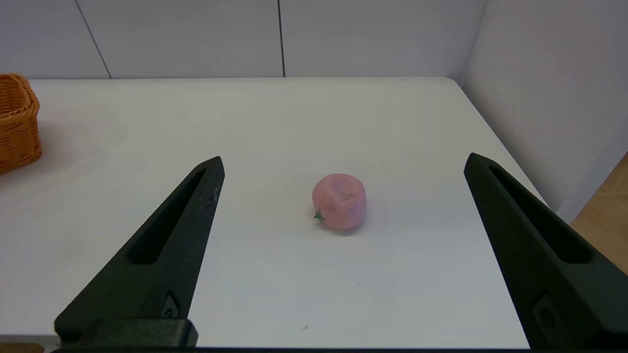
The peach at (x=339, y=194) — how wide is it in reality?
approximately 6.3 cm
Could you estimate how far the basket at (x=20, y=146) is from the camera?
approximately 49.0 cm
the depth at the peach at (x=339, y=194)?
approximately 37.5 cm
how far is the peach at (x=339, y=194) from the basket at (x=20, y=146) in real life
approximately 51.5 cm
